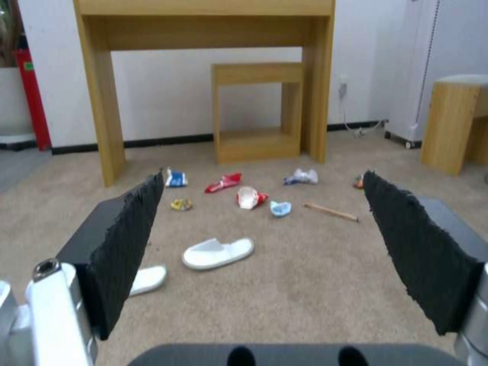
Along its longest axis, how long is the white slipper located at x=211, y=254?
Roughly 258 mm
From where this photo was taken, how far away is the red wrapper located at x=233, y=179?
Roughly 1370 mm
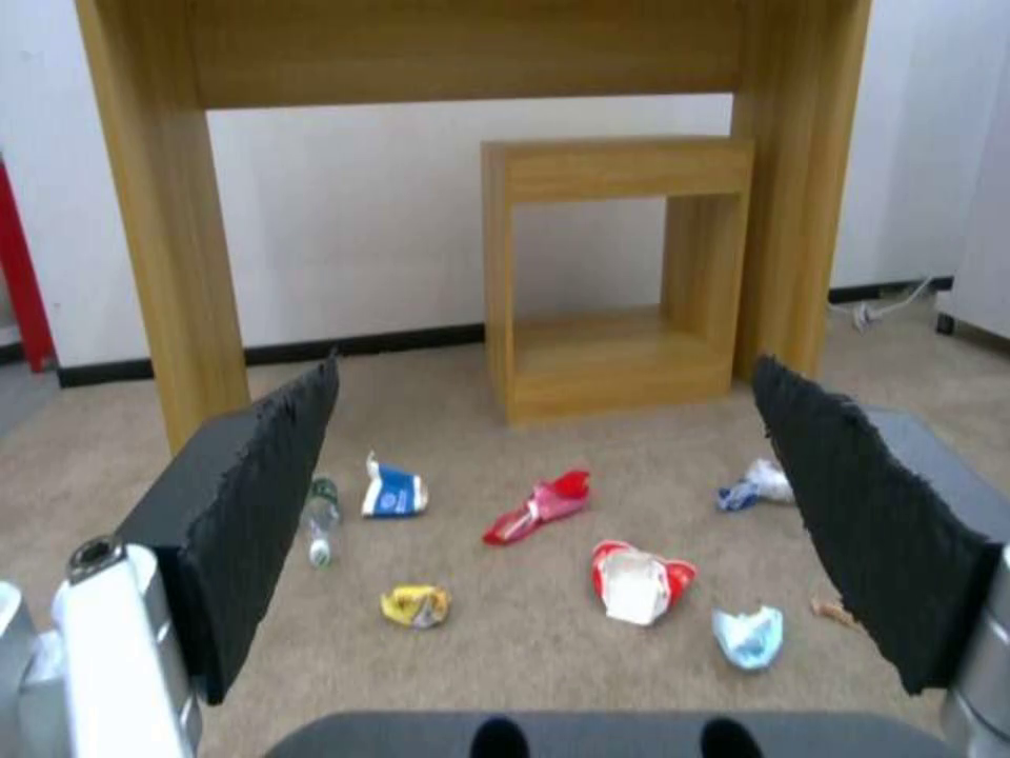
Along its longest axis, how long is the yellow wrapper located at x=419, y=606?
Roughly 101 mm
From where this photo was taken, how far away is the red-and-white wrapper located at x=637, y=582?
Roughly 738 mm
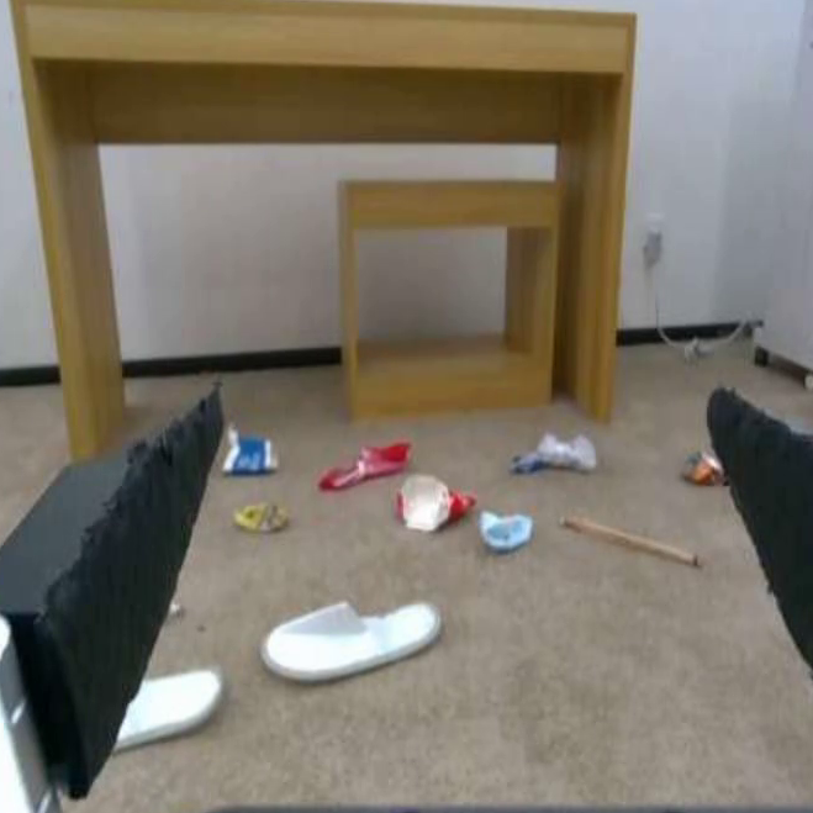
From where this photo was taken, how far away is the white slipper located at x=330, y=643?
Roughly 845 mm
